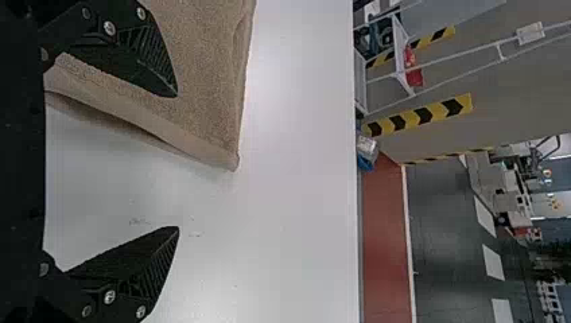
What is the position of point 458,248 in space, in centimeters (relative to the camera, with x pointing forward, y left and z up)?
(405.5, -235.7, -123.2)

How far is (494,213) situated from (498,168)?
1.840m

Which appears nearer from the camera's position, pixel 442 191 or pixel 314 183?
pixel 314 183

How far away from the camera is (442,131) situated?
2.195 m

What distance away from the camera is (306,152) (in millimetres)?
390

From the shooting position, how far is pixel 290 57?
41.2cm

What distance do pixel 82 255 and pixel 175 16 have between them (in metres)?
0.203

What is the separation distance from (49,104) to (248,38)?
0.202m

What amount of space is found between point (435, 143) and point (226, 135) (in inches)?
96.56

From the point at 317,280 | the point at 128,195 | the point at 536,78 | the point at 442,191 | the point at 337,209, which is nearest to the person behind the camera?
the point at 128,195

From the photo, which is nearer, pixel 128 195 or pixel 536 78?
pixel 128 195

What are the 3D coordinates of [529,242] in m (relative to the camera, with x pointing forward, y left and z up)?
(10.077, -8.352, -2.880)

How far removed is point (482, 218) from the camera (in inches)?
234.60

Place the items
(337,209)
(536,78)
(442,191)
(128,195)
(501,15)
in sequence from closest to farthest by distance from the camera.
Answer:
(128,195) < (337,209) < (536,78) < (501,15) < (442,191)

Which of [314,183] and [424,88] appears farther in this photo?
[424,88]

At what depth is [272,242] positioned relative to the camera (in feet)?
1.015

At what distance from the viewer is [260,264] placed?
29.0 cm

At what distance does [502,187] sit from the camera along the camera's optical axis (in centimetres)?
591.7

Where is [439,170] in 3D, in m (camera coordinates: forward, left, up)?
(4.135, -2.128, -0.142)

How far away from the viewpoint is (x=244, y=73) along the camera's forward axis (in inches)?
12.27

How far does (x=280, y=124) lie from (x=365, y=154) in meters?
1.844

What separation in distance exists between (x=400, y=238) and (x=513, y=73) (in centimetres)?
154.9

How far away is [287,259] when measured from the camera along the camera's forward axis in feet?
1.050
